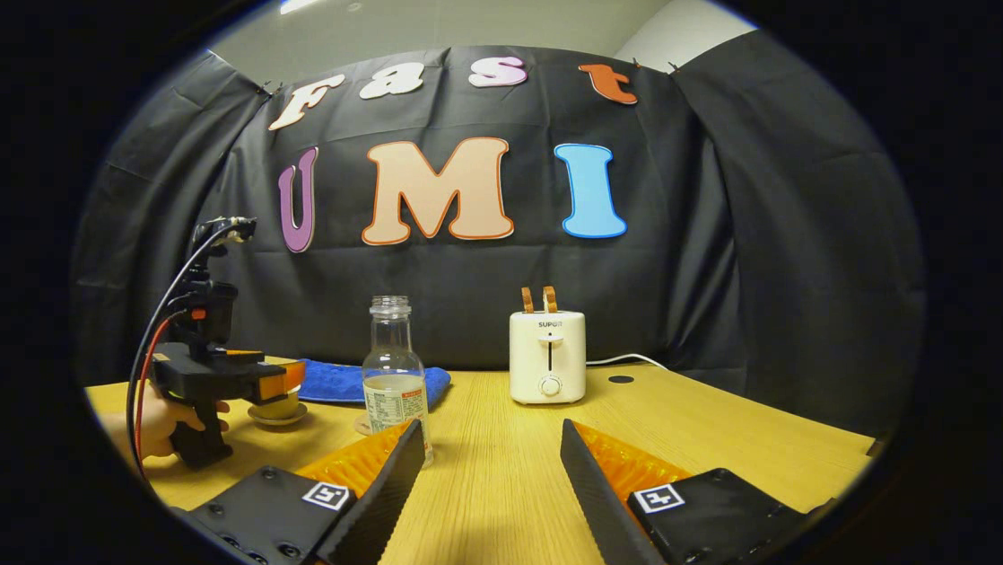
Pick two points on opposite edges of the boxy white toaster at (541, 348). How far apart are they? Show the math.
Real size ≈ 12.3 cm
Edge pixels: (510, 348), (585, 348)
Apparent size = 585 - 510 = 75 px
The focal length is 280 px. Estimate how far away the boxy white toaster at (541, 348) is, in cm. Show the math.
Depth = focal length · real size / apparent size = 280 · 12.3 / 75 = 45.9 cm
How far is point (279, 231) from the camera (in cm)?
65.1
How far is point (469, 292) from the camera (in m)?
0.671
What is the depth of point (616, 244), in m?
0.644
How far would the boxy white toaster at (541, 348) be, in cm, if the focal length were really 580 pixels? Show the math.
Depth = focal length · real size / apparent size = 580 · 12.3 / 75 = 95.1 cm
